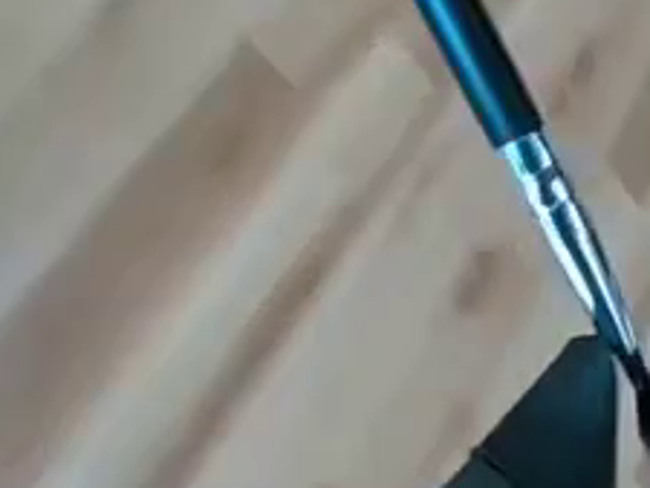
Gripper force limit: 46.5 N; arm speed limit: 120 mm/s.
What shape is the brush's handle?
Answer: Long, thin and rounded.
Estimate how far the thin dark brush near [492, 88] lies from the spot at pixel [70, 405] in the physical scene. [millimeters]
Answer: approximately 281 mm
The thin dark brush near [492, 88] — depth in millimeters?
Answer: approximately 98 mm
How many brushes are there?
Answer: There is one brush.
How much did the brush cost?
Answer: Can't tell from the photo.
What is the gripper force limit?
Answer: The gripper force limit is 46.5 N.
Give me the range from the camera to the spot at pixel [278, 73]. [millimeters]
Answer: approximately 386 mm
